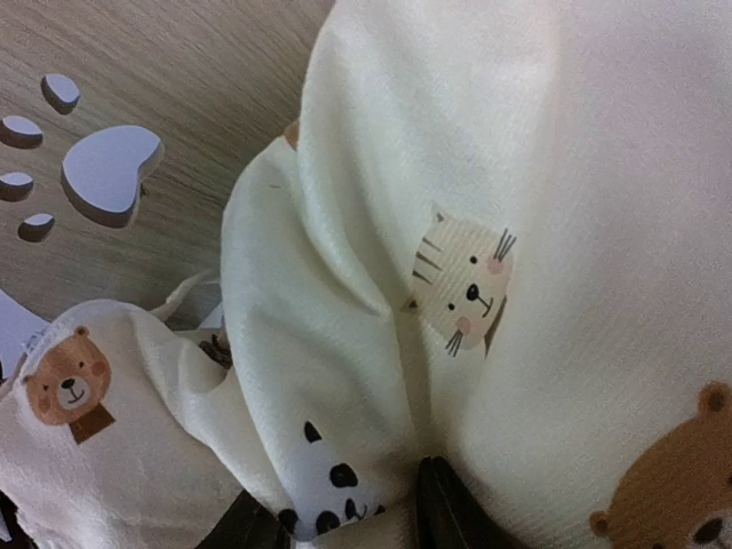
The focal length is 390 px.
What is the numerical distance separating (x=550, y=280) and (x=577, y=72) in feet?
0.15

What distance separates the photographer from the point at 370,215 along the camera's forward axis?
0.11 metres

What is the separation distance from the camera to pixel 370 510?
0.270ft

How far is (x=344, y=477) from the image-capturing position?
83 mm

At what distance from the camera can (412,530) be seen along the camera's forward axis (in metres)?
0.08

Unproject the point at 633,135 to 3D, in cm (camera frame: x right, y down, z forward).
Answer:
(5.5, -2.8, 6.2)

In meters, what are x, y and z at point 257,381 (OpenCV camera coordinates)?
(-0.023, 0.025, 0.088)

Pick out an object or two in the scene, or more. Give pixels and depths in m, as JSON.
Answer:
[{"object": "end board", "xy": [195, 69], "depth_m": 0.125}]

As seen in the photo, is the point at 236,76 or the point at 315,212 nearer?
the point at 315,212

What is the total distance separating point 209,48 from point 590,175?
0.13 meters

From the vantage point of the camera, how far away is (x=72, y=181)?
0.13m

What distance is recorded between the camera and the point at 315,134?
0.341 ft

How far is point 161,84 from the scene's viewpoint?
0.12 meters

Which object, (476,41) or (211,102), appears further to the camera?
(211,102)

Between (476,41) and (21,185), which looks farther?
(21,185)

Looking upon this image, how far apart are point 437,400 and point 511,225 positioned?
49 mm

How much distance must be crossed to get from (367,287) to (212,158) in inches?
4.07

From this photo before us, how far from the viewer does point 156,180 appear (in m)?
0.15
